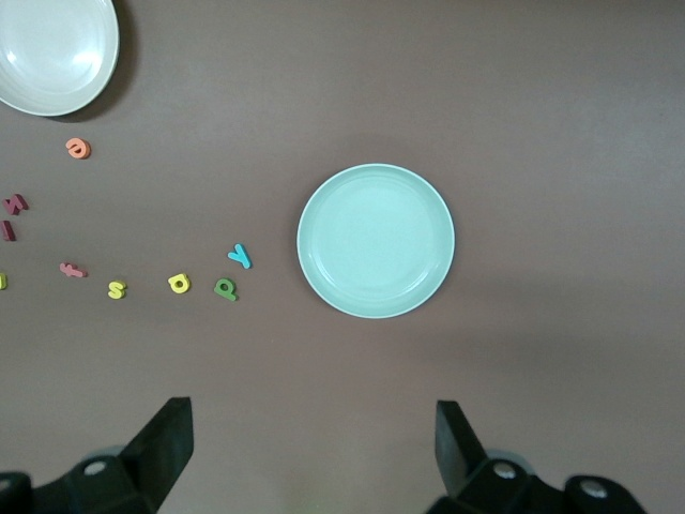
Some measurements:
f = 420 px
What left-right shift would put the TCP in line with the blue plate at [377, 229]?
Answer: 56 millimetres right
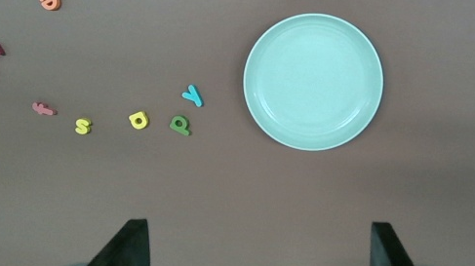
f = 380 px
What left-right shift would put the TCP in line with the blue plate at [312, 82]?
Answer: 51 millimetres right
